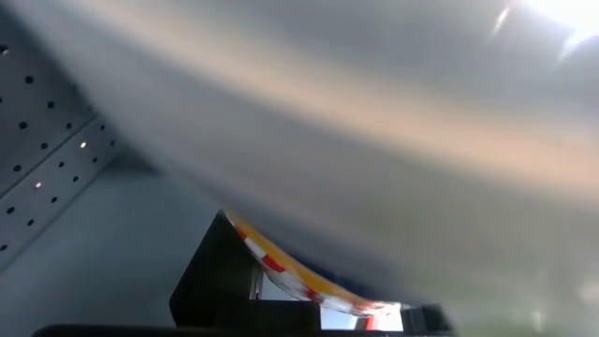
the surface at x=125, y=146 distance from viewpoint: 320mm
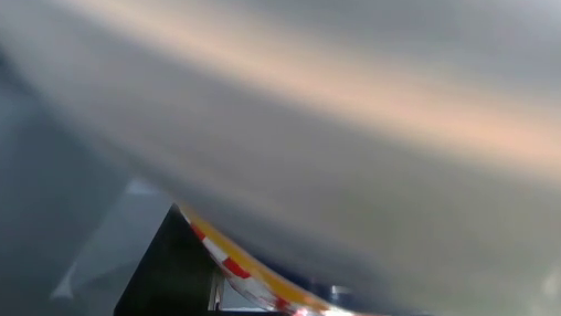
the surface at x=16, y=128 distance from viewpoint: 255mm
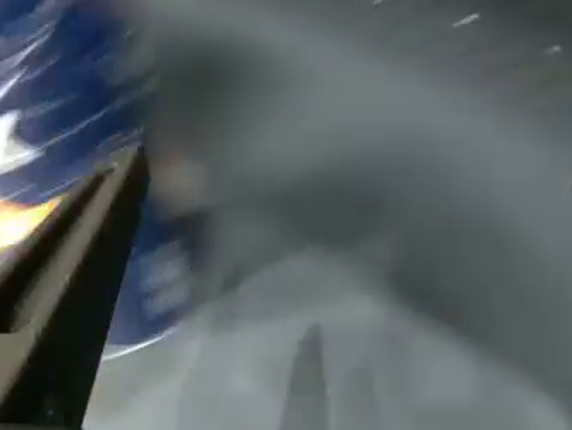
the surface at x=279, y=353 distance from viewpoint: 256mm
